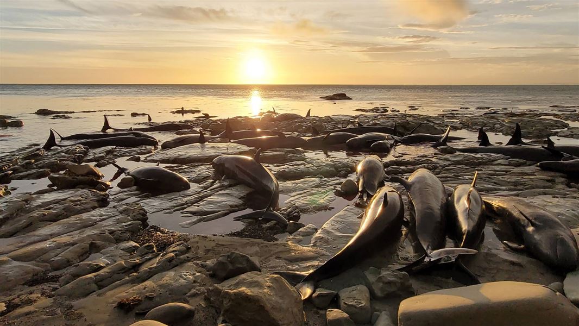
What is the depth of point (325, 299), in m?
3.883
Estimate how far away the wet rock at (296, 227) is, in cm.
618.8
